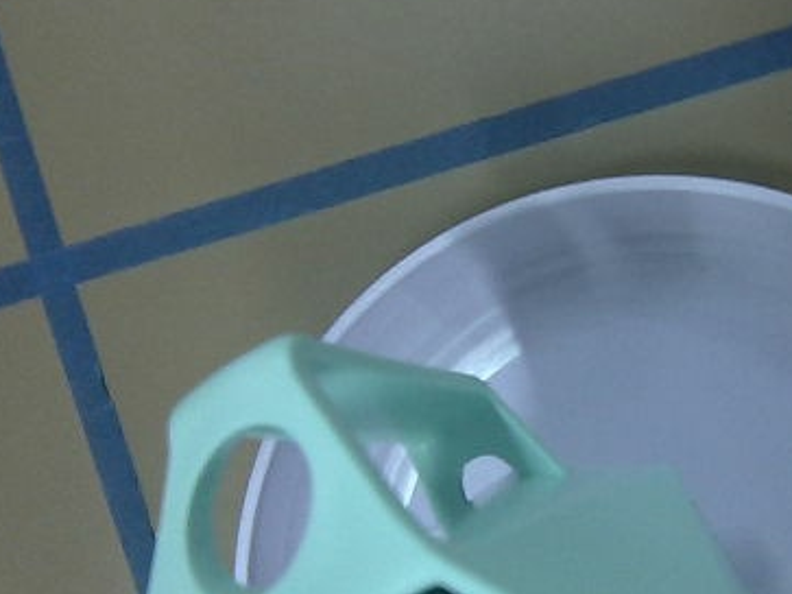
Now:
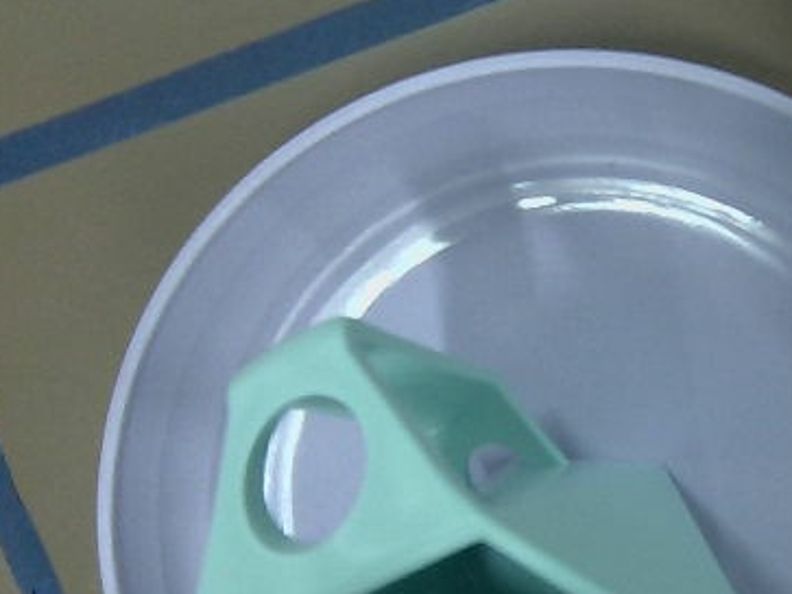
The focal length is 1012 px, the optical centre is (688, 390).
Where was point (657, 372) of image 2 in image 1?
[731, 452]
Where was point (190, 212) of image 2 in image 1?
[327, 289]
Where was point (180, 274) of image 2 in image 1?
hidden
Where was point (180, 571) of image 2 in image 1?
out of view
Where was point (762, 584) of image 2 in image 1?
out of view
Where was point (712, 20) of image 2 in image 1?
out of view
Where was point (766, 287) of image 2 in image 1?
out of view
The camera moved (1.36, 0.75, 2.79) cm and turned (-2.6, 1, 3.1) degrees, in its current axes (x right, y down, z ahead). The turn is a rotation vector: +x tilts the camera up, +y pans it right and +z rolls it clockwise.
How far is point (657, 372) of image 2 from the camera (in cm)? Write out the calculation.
In image 1: (731, 452)
Lens distortion: small
With the camera's turn undone = (731, 452) rotated by (2.6, -1, -3.1) degrees = (715, 404)
Disparity in x = 715 - 657 = 58 px
Pixels from centre = 715 - 688 = 27 px
Depth = (focal length * move right - pixels from centre * move ahead) / disparity = (1012 * 1.36 - 27 * 2.79) / 58 = (1376.32 - 75.33) / 58 = 1300.99 / 58 = 22.4 cm
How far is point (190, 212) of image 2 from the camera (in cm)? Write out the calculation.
In image 1: (327, 289)
Lens distortion: small
With the camera's turn undone = (327, 289) rotated by (2.6, -1, -3.1) degrees = (299, 262)
Disparity in x = 299 - 190 = 109 px
Pixels from centre = 299 - 688 = -389 px
Depth = (focal length * move right - pixels from centre * move ahead) / disparity = (1012 * 1.36 - (-389) * 2.79) / 109 = (1376.32 - (-1085.31)) / 109 = 2461.63 / 109 = 22.6 cm
